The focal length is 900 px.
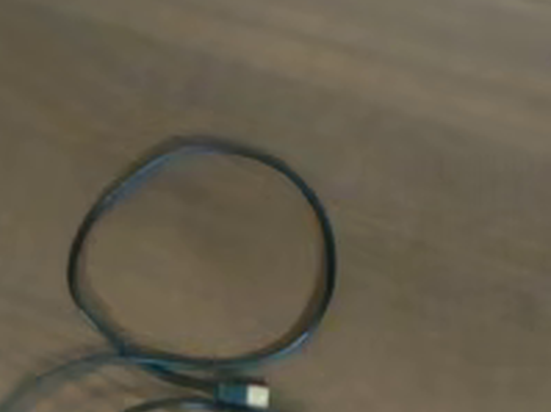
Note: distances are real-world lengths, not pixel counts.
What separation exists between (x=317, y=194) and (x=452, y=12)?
0.189m

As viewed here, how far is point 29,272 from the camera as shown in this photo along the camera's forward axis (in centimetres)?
62.3

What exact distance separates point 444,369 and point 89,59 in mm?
348

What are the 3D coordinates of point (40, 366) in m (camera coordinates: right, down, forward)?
(-0.157, 0.105, 0.597)

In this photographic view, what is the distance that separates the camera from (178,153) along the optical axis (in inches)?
25.90

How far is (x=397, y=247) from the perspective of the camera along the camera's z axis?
2.054 ft

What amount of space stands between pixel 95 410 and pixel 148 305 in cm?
7.6

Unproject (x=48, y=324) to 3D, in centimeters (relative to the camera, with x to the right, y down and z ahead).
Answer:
(-15.4, 8.0, 60.8)

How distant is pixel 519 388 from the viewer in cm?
58.8

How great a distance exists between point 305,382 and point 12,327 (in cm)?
20.0

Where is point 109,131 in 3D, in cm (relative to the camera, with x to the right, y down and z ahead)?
(-12.6, -5.7, 66.7)

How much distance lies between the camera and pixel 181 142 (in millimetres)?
661

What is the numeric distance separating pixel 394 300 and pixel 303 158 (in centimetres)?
12.0

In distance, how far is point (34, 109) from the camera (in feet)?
2.212

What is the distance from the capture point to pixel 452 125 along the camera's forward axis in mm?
662

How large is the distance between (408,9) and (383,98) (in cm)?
8.3

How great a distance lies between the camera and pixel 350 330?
0.604m

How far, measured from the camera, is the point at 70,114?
0.673 meters
